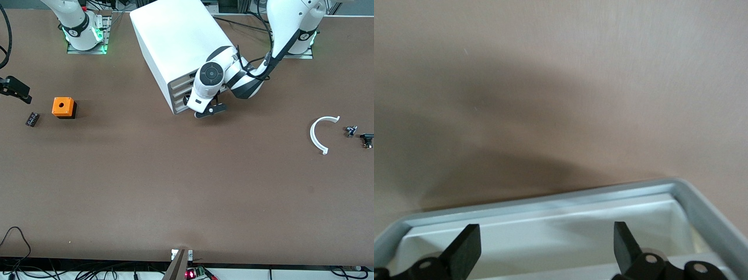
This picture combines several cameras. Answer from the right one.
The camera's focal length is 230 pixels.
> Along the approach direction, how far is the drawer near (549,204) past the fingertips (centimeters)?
~4.4 centimeters.
